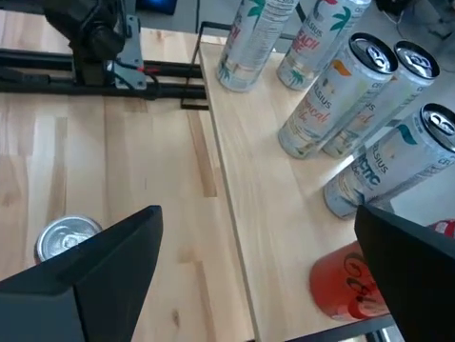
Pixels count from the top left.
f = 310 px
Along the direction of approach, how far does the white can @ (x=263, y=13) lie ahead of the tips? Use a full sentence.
The approach depth from the fingertips to the white can @ (x=263, y=13) is about 26.3 centimetres.
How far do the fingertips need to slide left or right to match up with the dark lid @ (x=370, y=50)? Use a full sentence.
To line the gripper up with the dark lid @ (x=370, y=50), it needs to move 11.5 centimetres to the right.
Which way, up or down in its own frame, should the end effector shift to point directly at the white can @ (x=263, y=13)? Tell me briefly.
Go up.
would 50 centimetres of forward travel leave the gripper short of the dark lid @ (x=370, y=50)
no
